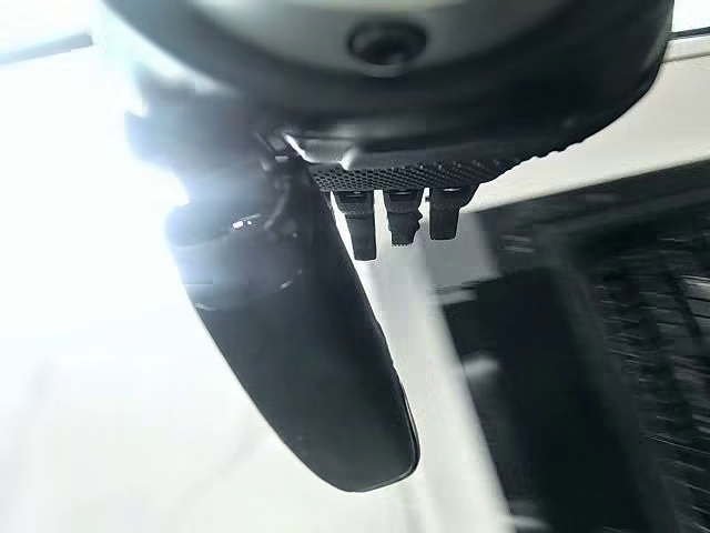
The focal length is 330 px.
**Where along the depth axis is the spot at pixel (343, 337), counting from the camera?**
7.1 cm from the camera.

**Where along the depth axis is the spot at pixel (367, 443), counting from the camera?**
8.5 cm from the camera.

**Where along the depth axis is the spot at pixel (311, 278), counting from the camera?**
6.2 cm from the camera.

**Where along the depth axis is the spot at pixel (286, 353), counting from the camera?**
6.7 cm from the camera.

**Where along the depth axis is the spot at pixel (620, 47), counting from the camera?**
4.2 cm from the camera.

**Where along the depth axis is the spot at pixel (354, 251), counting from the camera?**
17.6 cm from the camera.

